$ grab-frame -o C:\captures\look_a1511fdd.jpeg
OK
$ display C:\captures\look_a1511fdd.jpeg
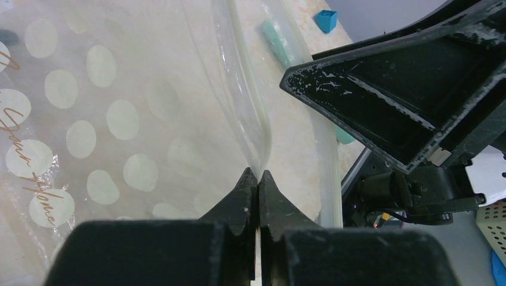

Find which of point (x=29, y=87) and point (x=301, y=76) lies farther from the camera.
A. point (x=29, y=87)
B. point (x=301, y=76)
A.
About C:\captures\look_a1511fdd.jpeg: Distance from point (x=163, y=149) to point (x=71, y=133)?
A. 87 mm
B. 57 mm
A.
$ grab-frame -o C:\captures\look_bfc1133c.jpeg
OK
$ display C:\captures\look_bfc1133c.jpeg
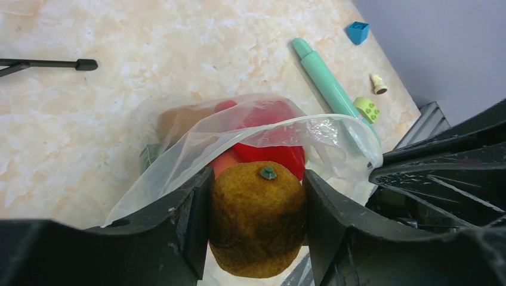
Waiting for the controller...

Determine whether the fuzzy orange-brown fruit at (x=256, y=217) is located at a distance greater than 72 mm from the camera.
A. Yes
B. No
A.
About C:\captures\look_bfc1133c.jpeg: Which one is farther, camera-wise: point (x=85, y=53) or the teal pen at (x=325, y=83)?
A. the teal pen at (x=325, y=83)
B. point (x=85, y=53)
A.
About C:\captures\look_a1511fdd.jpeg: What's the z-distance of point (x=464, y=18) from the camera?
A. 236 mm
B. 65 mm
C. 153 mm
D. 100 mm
D.
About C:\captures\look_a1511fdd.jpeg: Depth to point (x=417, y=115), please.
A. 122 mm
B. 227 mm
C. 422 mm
A.
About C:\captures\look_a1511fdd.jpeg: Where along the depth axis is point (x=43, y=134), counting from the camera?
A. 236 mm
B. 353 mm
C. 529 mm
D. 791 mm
A.
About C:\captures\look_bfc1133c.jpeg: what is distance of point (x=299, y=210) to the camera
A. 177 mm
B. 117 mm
B.
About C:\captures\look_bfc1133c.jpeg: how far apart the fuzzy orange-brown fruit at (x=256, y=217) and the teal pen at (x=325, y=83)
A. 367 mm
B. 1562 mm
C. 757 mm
A.
